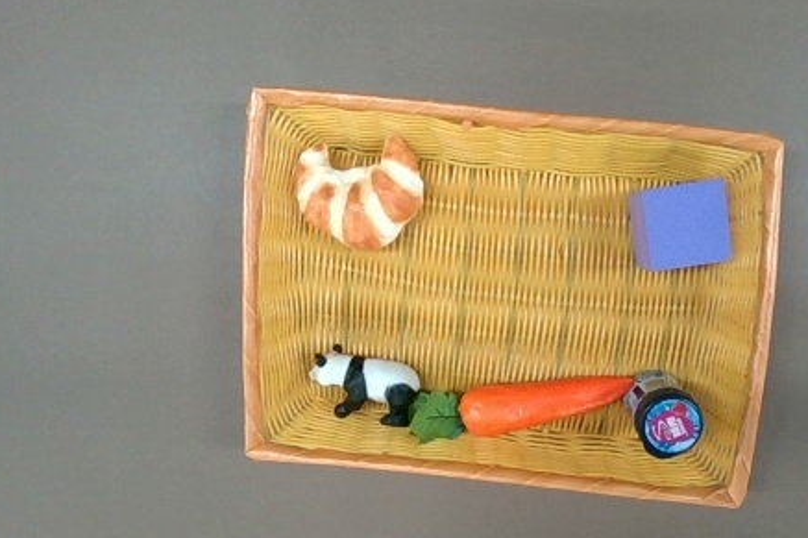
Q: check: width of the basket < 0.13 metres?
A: no
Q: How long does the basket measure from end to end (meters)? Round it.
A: Probably 0.39 metres.
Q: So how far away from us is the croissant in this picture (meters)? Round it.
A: Its depth is about 0.55 metres.
